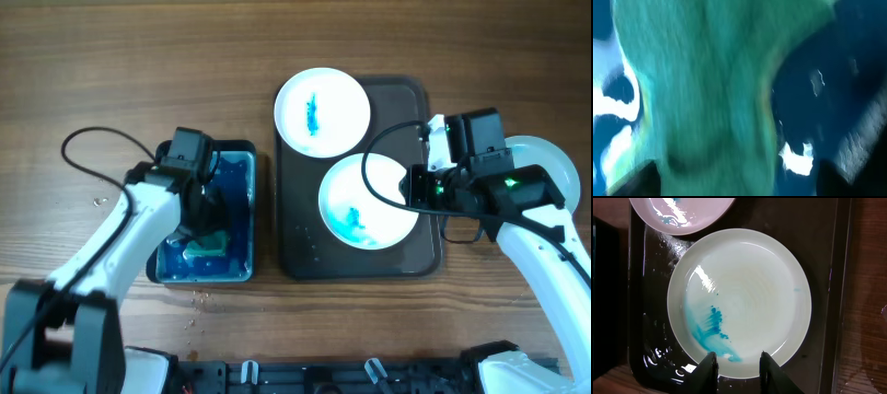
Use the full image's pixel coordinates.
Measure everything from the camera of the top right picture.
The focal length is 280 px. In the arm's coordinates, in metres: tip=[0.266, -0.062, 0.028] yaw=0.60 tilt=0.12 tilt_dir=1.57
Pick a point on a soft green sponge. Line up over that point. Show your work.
Soft green sponge: pixel (713, 76)
Where the gripper would land: (732, 137)
Offset right in the image: about -0.007 m
Offset up in the image: about 0.027 m
Image right, in the arm's axes = (cos(yaw), sin(yaw)) = (cos(0.60), sin(0.60)) = (0.825, 0.565)
Image up, in the arm's axes = (-sin(yaw), cos(yaw)) = (-0.565, 0.825)
Move = offset right * image right + offset up * image up = -0.007 * (0.825, 0.565) + 0.027 * (-0.565, 0.825) = (-0.021, 0.018) m
Target = tip + move = (0.266, -0.062) + (-0.021, 0.018) = (0.245, -0.044) m
Distance to move = sqrt((-0.021)^2 + 0.018^2) = 0.028 m
Lined up to begin with (within 0.02 m)? 0.028 >= 0.02, so no
